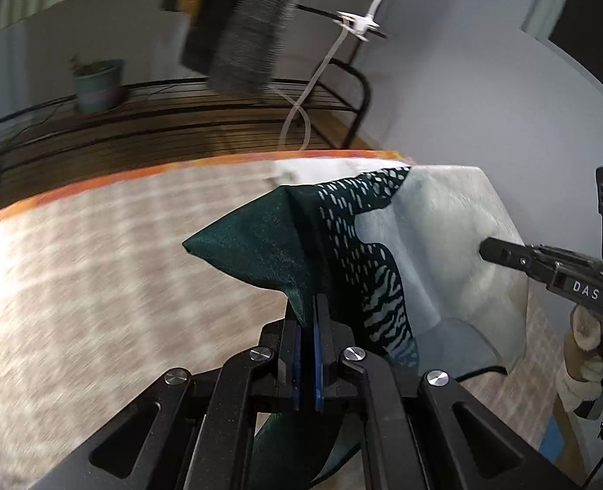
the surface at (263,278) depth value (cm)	11.5
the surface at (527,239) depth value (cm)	85.4
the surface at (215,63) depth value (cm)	45.6
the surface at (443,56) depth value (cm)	91.5
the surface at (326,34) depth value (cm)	115.6
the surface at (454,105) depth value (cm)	97.0
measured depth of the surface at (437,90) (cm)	100.9
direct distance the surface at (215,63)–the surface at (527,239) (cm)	128.2
